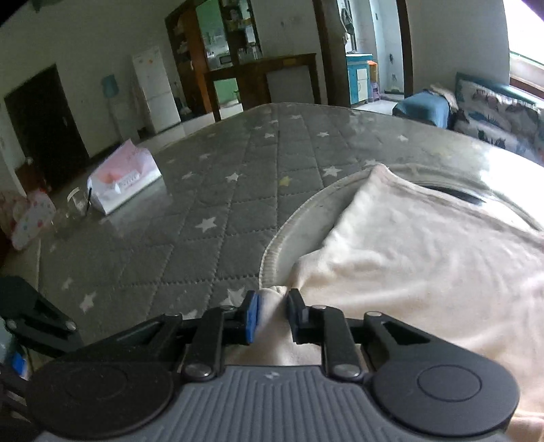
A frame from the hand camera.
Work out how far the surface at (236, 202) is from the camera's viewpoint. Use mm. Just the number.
284
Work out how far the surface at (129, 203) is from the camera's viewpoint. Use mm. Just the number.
345
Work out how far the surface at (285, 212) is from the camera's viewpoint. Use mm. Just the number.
252
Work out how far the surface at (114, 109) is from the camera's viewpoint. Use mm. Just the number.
3182
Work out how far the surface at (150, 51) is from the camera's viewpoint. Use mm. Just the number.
2804
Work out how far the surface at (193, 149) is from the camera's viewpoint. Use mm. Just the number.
466
